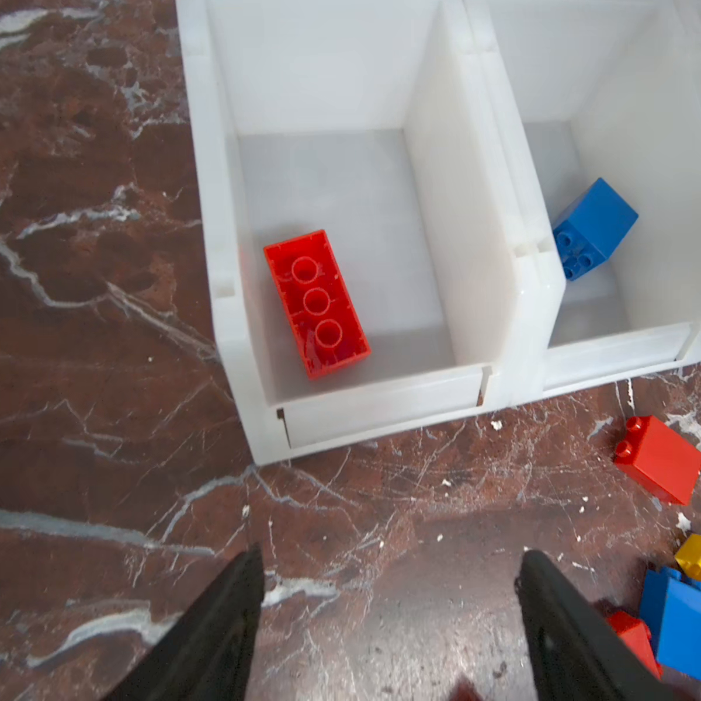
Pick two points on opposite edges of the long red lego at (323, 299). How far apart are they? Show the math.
Actual span ≈ 3.2 cm
Endpoints: (286, 314), (347, 291)
Span in pixels = √((347 - 286)² + (314 - 291)²) = 65 px
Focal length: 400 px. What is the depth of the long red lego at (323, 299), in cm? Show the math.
Depth = focal length · actual span / span in pixels = 400 · 3.2 / 65 = 19.7 cm
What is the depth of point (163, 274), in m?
0.204
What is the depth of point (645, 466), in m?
0.220
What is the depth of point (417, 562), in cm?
20.0
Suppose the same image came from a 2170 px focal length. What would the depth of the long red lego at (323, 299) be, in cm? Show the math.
Depth = focal length · actual span / span in pixels = 2170 · 3.2 / 65 = 106.8 cm
